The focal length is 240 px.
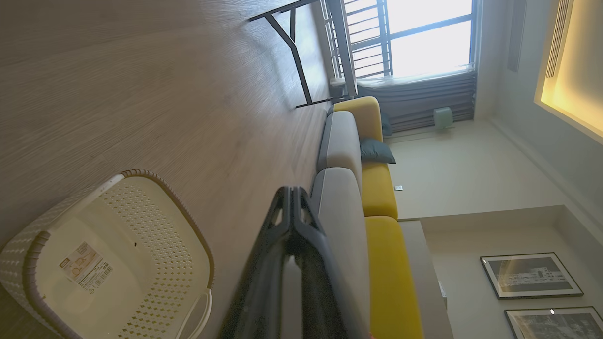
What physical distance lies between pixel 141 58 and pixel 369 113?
8.786 ft

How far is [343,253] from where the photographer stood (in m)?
1.235

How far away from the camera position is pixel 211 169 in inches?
30.82

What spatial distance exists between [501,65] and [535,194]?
1.823m

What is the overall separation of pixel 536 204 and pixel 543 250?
41.3 cm

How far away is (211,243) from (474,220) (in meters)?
2.562

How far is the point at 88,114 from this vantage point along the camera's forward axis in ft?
1.487

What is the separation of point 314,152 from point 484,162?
2180 mm

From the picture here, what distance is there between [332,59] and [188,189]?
3.320 metres

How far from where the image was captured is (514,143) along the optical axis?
293.3cm

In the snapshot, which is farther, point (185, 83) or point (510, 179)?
point (510, 179)

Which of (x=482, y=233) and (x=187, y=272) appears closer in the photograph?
(x=187, y=272)

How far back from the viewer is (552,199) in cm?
219.3

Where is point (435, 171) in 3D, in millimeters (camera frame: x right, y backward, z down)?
(1610, -2910, 19)

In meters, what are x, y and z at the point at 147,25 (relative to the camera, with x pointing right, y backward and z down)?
(-0.412, -0.610, -0.384)

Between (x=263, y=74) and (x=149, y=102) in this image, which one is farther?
(x=263, y=74)

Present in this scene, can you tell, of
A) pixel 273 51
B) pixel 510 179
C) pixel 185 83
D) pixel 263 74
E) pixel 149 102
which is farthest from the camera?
pixel 510 179

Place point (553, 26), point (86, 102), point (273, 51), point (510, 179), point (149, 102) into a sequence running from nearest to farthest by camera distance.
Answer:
point (86, 102) < point (149, 102) < point (273, 51) < point (553, 26) < point (510, 179)

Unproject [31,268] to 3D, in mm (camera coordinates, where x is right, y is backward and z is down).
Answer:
(-288, -239, 107)

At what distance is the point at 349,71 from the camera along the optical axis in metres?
1.338

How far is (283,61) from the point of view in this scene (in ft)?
5.351

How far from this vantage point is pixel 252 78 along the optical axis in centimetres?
115.7

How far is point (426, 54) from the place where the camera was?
342.7cm
